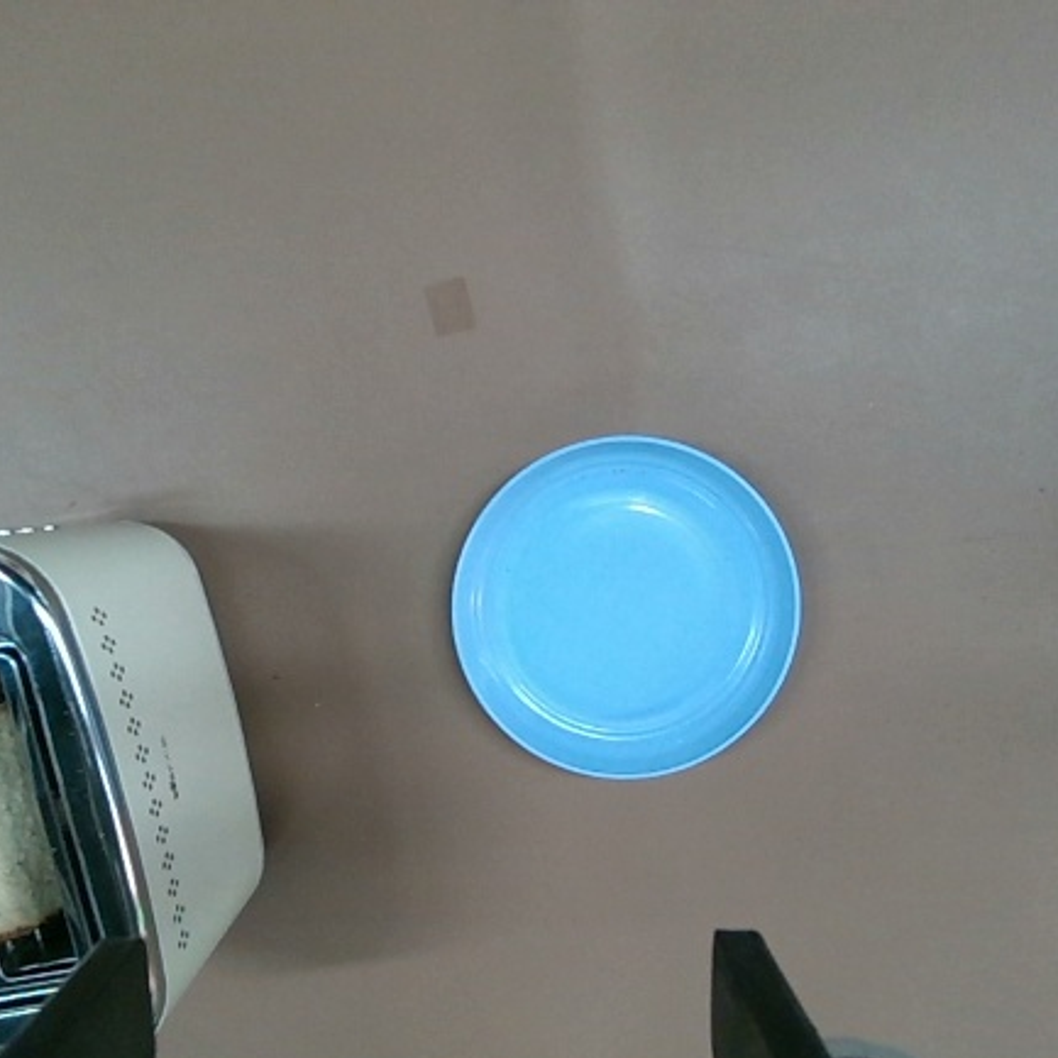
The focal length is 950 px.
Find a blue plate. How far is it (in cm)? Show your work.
Position in the image: (624, 585)
Opposite edges: (504, 729), (749, 484)
Size in pixels = sqrt((749 - 504)**2 + (729 - 484)**2) = 346 px
Physical size ~ 19.8 cm
Depth = focal length * physical size / size in pixels = 950 * 19.8 / 346 = 54.4 cm
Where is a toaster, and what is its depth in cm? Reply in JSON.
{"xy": [69, 624], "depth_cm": 40.3}
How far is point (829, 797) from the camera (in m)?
0.574
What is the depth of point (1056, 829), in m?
0.571
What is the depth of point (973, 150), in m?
0.523
